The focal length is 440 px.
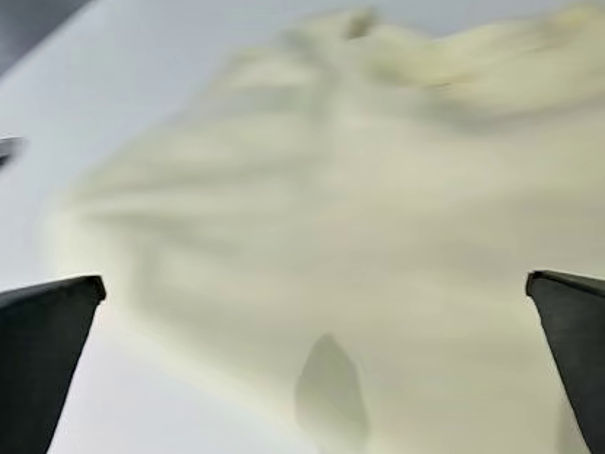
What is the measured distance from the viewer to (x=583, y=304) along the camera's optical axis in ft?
0.243

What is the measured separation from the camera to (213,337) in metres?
0.202

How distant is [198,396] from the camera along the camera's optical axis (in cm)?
18.5

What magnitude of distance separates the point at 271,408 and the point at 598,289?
130 mm

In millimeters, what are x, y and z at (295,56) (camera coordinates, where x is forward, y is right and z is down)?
(365, -4, -131)

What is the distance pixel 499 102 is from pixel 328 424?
0.193 m

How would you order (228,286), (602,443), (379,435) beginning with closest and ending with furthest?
(602,443), (379,435), (228,286)

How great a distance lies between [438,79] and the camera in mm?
281

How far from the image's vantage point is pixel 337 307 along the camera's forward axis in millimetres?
189

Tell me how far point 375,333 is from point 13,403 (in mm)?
124

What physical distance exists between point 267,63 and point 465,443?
0.323 metres

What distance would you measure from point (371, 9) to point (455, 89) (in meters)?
0.150

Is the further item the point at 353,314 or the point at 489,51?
the point at 489,51

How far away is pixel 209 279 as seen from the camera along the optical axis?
0.231m

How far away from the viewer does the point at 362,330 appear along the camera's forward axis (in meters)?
0.175

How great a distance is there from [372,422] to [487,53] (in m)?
0.235

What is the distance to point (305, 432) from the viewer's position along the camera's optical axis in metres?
0.156

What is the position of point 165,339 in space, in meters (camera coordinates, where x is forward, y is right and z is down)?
(0.212, -0.065, 0.054)

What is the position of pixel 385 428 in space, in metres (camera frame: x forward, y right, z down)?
(0.146, 0.029, 0.070)

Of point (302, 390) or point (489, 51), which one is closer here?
point (302, 390)

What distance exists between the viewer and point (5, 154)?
1.390 ft

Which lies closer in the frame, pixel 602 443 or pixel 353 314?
pixel 602 443

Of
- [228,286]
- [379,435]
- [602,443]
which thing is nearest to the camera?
[602,443]
